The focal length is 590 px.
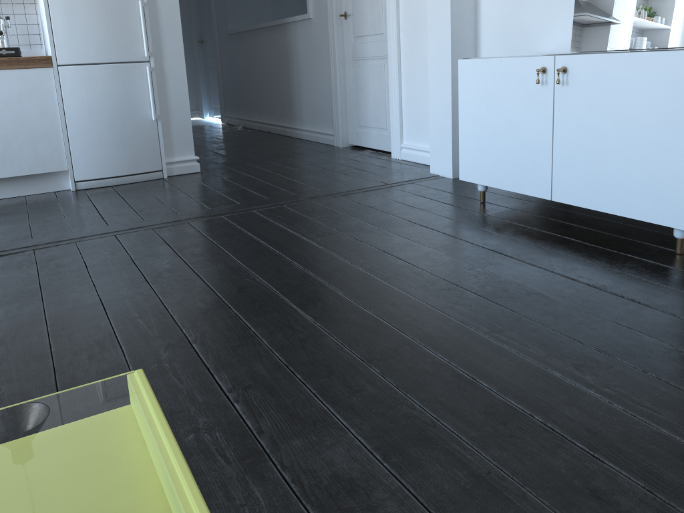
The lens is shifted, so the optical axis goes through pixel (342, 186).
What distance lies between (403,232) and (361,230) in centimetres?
20

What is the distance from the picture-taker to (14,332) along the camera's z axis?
1.79 meters

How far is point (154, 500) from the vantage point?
8.66 metres

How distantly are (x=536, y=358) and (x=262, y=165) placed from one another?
3.29m

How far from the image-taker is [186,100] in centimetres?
424

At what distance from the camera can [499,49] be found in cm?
343

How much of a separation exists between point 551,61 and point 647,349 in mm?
1319

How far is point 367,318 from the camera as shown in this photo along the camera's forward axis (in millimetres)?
1756

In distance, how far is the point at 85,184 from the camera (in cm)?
393

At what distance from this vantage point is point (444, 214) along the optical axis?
2.86 meters

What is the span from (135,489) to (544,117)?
28.2 feet

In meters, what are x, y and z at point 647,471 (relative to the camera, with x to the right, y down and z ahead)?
(0.55, 0.52, 1.07)

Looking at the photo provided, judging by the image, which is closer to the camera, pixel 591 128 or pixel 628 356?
pixel 628 356

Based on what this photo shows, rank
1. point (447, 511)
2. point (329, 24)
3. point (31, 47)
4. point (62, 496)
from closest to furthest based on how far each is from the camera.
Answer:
point (447, 511) → point (31, 47) → point (329, 24) → point (62, 496)

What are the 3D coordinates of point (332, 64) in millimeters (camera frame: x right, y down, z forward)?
(-85, -1065, 5140)

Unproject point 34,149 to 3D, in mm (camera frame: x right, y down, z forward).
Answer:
(-1965, -237, 3757)

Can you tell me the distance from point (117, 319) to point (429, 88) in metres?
2.50

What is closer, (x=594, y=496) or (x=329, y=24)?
(x=594, y=496)

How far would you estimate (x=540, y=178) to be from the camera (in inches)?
101

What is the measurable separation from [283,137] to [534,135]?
153 inches

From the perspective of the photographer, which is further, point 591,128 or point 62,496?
point 62,496

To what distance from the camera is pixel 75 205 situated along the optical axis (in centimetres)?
347

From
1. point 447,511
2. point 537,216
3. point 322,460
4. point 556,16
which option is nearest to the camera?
point 447,511
